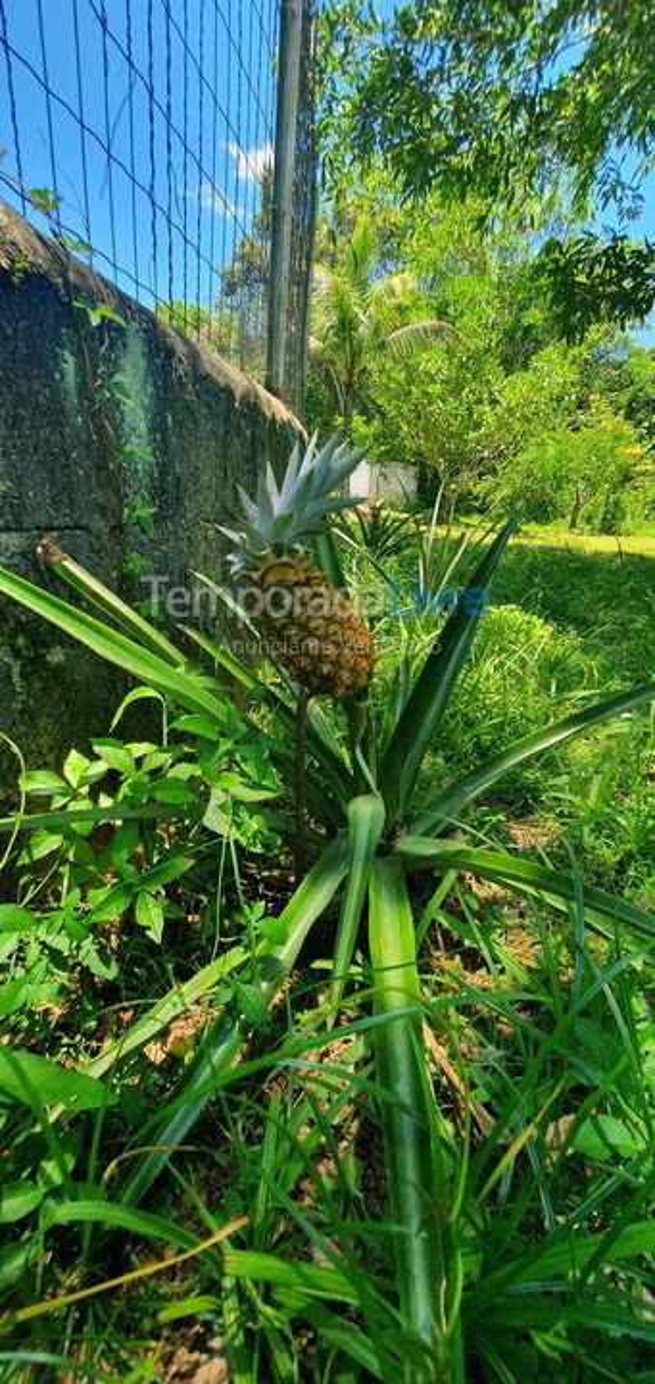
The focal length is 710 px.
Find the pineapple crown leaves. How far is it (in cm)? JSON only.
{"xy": [294, 500], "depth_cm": 71.4}
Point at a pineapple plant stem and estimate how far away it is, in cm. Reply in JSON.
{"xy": [300, 787], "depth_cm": 81.3}
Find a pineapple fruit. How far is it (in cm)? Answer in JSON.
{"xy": [296, 577], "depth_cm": 71.6}
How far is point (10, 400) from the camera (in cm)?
77.5
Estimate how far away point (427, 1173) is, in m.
0.508
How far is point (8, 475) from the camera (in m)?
0.785
